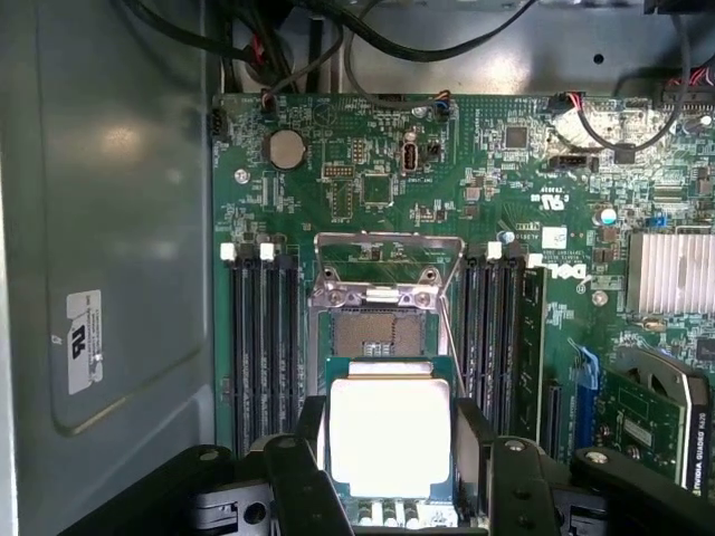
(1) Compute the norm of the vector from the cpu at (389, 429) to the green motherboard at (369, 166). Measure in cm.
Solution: 14 cm
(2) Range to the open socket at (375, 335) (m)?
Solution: 0.24 m
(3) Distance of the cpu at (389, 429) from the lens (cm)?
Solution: 14 cm
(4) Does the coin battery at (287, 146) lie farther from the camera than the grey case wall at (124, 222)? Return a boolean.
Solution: true
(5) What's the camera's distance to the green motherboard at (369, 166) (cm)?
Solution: 24 cm
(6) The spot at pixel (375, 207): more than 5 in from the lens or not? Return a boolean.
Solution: true
